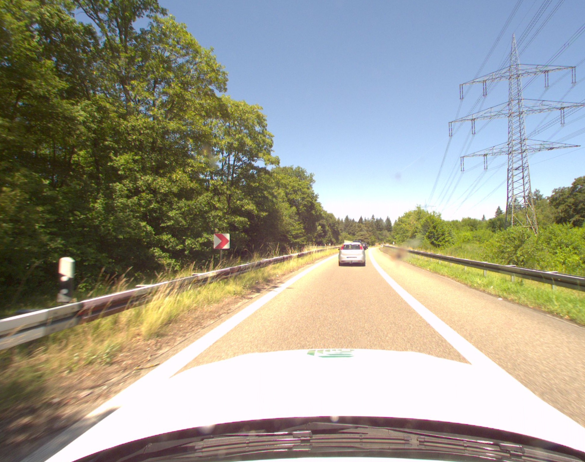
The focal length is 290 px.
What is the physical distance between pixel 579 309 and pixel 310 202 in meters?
36.2

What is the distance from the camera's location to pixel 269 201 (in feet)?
101

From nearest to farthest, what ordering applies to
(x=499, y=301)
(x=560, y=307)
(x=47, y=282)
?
(x=560, y=307), (x=499, y=301), (x=47, y=282)

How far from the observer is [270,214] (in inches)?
1168

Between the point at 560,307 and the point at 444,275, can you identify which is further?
the point at 444,275

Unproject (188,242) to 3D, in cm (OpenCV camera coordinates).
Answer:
(-507, 58, 1542)

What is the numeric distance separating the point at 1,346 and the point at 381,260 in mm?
21581

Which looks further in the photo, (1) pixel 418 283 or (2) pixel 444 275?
(2) pixel 444 275

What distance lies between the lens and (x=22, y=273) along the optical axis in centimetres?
966

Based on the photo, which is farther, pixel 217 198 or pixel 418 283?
pixel 217 198

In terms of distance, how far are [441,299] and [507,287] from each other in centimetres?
224

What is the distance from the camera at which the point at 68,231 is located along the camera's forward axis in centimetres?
1291

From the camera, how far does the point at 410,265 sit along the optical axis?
1745cm

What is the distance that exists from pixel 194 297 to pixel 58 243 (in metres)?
7.74

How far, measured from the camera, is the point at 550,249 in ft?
54.6

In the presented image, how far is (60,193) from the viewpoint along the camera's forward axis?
1188 centimetres

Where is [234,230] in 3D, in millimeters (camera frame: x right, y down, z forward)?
(-5484, -22, 29729)

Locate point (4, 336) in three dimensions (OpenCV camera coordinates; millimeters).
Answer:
(-2891, 1062, 3336)

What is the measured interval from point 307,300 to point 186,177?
1109 cm

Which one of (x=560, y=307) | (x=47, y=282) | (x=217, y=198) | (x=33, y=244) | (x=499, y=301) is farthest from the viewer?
(x=217, y=198)

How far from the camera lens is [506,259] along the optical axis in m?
17.9

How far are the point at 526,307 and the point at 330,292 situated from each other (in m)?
4.88

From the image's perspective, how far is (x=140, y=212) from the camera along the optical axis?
46.8 feet
